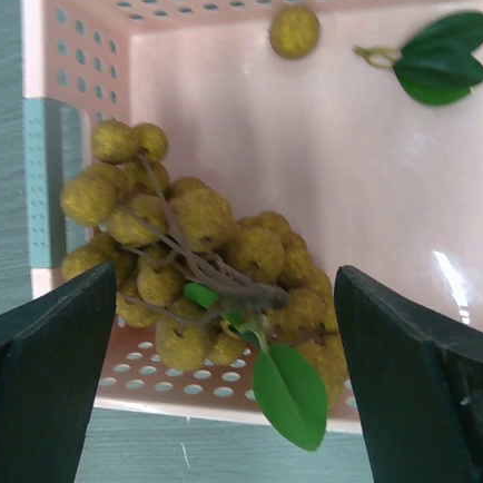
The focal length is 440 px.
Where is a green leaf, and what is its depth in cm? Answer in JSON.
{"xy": [288, 388], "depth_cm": 15.3}
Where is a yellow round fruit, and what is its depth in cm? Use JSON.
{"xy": [294, 26], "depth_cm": 22.7}
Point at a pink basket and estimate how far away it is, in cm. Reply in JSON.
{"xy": [460, 204], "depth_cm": 23.6}
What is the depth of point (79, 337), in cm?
11.4
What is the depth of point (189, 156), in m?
0.27
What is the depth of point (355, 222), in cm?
24.9
